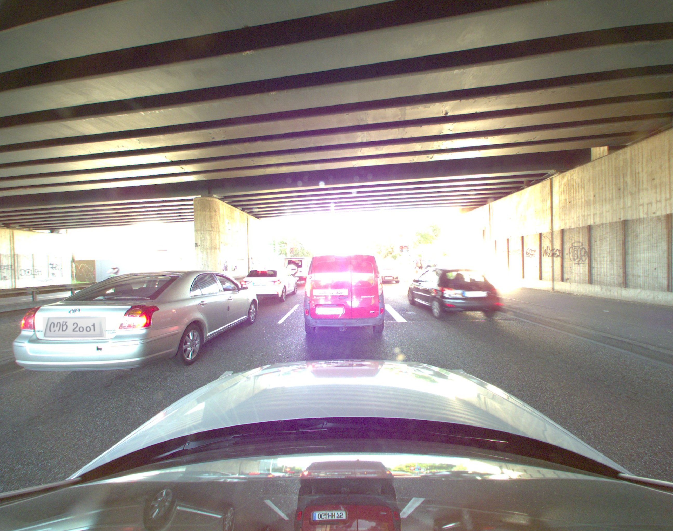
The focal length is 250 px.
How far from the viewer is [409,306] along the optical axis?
883 cm

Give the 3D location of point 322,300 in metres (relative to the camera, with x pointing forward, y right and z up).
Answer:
(5.20, -0.40, -0.74)

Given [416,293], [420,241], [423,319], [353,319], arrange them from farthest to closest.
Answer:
[420,241], [416,293], [423,319], [353,319]

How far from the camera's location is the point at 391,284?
1708cm

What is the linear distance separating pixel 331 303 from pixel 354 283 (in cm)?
63

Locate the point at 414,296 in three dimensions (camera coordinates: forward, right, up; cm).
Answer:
(901, 262, -116)

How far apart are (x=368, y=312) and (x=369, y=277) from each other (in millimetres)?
705

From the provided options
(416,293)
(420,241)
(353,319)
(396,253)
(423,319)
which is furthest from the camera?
(396,253)

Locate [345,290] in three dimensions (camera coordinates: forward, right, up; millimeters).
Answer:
(5186, 85, -544)

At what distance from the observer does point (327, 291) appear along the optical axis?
5194mm

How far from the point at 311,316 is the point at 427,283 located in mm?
4273

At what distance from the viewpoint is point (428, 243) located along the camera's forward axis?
2839 inches

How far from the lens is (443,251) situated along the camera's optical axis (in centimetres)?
6704

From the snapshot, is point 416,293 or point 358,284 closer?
point 358,284

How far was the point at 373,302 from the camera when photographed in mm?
5205

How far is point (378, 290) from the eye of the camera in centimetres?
527

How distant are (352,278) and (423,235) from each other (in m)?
67.0

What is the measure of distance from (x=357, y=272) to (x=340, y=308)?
81 centimetres

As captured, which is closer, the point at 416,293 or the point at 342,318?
the point at 342,318

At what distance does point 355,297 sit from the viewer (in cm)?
518

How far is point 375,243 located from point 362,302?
65.8 metres

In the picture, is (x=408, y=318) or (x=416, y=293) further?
(x=416, y=293)

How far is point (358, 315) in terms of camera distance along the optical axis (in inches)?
203
